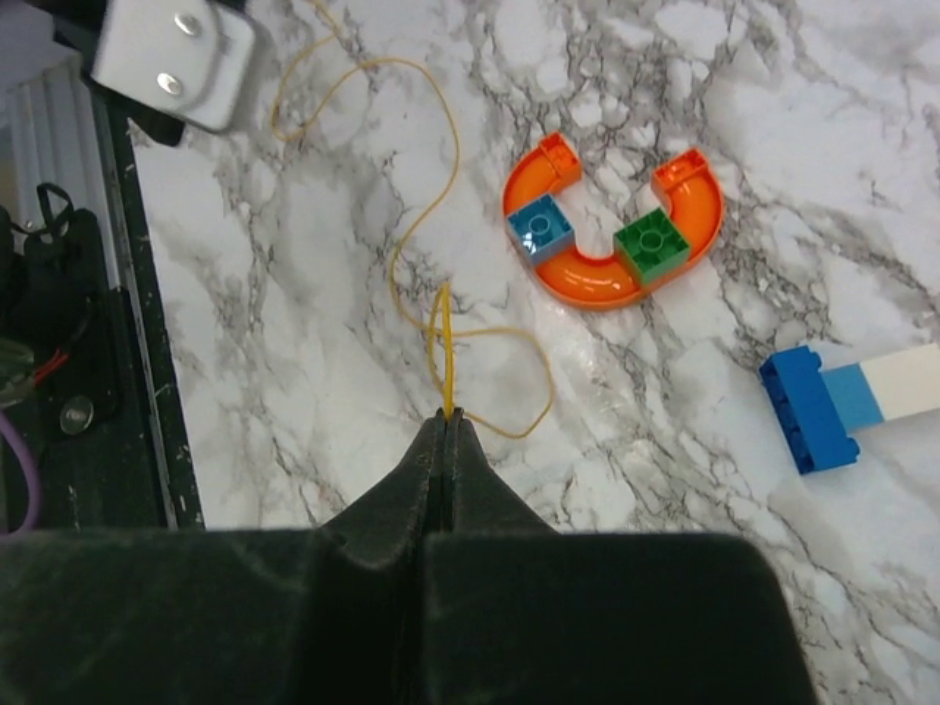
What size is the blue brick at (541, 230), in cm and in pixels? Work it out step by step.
Actual size ≈ 3.5 cm
Opposite edges: (527, 205), (554, 254)
Size in the image = √((554 - 527)² + (254 - 205)²) = 56 px
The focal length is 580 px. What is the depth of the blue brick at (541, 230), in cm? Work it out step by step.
Depth = focal length · actual size / size in the image = 580 · 3.5 / 56 = 36.2 cm
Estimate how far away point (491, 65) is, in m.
0.44
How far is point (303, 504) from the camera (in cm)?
38.2
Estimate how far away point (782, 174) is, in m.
0.36
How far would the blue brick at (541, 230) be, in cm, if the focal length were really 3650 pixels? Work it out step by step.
Depth = focal length · actual size / size in the image = 3650 · 3.5 / 56 = 228.1 cm
